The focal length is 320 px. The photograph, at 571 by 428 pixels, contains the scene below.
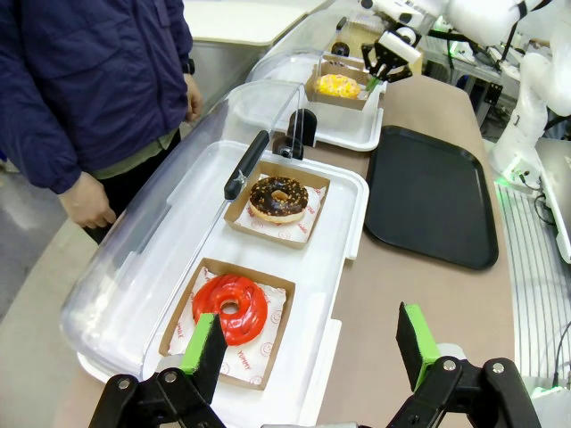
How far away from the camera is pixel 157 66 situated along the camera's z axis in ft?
1.707

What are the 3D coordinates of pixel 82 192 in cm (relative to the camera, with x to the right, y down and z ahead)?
(-33.2, -4.4, 45.8)

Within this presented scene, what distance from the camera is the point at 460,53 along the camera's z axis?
1339 millimetres

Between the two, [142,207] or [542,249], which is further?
[542,249]

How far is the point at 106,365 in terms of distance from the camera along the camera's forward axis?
326 mm

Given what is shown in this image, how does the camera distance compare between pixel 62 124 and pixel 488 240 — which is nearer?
pixel 62 124

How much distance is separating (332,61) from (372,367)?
0.797m

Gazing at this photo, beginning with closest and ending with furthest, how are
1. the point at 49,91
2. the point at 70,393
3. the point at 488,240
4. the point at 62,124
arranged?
the point at 70,393
the point at 49,91
the point at 62,124
the point at 488,240

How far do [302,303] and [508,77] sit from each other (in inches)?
66.80

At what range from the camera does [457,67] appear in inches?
51.16

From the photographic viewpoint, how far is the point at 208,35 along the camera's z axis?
103.8 centimetres

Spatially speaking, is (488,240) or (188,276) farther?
(488,240)

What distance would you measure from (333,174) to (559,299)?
69.0 cm

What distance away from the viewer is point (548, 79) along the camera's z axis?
609 mm

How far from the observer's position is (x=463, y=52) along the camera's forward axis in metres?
1.359

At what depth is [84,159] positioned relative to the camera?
0.502 metres

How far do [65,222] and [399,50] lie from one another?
5.468 feet

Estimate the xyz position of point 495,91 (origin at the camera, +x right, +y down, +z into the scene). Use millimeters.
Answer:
(1278, -775, 1567)

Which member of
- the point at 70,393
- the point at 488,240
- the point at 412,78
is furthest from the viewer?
the point at 412,78

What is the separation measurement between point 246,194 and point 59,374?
1146 mm

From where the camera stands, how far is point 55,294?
1.163 meters

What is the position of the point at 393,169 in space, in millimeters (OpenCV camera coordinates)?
(215, -98, 618)

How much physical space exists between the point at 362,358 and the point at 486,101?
6.348ft
